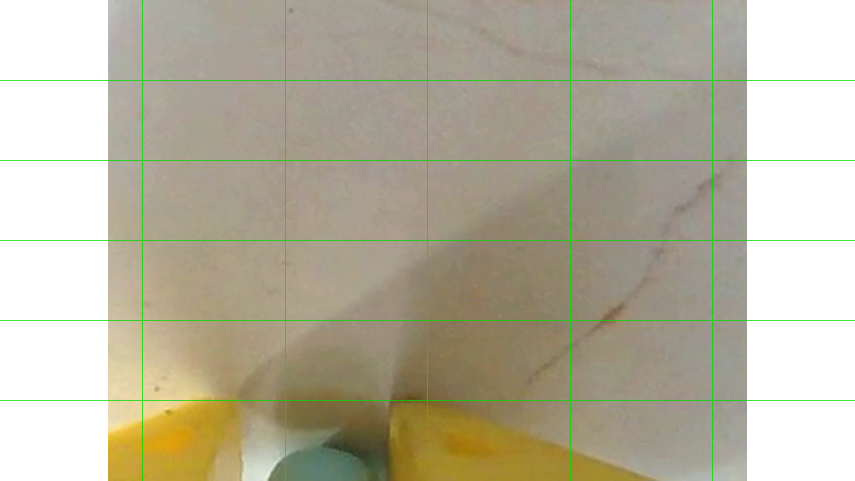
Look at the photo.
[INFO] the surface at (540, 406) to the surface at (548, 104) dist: 1.5 inches
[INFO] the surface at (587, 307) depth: 3.2 inches
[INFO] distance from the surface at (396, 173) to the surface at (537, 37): 0.7 inches
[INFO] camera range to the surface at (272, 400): 3.6 inches
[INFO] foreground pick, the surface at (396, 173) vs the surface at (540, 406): the surface at (396, 173)
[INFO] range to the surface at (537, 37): 2.4 inches
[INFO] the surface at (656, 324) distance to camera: 3.3 inches
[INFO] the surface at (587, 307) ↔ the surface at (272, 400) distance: 1.4 inches
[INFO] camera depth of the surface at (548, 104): 2.6 inches
